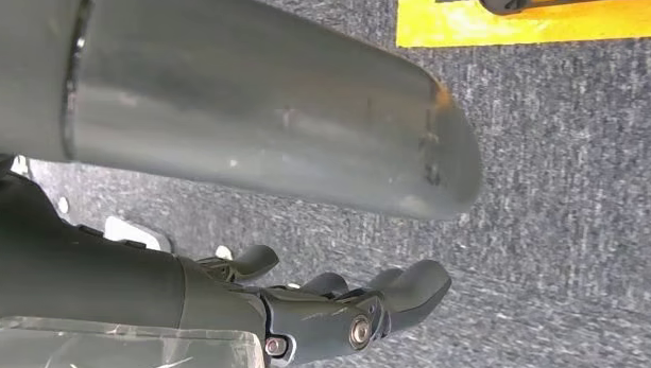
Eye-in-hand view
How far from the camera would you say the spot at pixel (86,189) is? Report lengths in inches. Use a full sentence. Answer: Relative to the camera, the spot at pixel (86,189) sits at a depth of 55.2 inches.
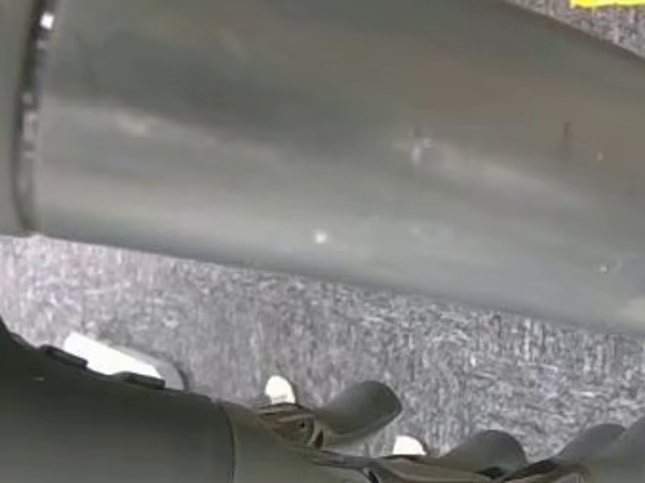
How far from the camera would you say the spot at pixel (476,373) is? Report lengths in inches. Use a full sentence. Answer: Relative to the camera, the spot at pixel (476,373) sits at a depth of 31.1 inches.
